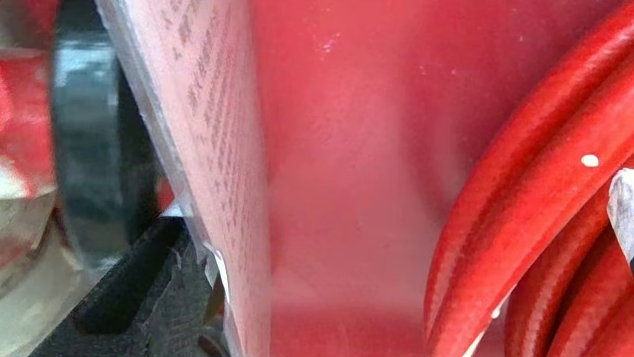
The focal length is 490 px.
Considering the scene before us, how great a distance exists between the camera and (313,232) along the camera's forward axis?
29.3 cm

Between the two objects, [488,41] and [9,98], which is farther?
[488,41]

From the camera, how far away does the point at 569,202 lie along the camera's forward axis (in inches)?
5.38

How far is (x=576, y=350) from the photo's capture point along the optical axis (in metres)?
0.162

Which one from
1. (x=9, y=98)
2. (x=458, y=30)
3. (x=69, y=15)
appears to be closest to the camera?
(x=69, y=15)

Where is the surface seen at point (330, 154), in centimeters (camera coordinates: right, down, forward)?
(0.8, -1.2, 25.5)

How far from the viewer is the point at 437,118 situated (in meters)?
0.235

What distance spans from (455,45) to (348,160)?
79 millimetres

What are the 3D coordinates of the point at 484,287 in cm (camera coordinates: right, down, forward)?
(5.7, 3.7, 16.0)

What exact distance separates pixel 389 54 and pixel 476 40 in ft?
0.125

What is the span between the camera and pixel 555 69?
16.0cm

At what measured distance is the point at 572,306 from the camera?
166mm

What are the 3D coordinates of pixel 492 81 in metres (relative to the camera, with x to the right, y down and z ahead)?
(0.081, -0.045, 0.219)

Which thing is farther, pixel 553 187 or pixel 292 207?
pixel 292 207

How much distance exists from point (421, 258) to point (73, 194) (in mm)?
229

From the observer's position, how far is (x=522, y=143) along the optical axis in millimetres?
162

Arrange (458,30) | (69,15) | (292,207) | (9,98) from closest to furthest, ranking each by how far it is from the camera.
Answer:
(69,15) < (9,98) < (458,30) < (292,207)

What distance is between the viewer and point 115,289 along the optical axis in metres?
0.087

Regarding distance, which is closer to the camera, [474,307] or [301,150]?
[474,307]

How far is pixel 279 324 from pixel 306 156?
15.7 centimetres

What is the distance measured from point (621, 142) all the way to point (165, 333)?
12.4cm

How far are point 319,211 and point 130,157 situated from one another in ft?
0.589

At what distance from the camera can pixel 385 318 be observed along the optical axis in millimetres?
343
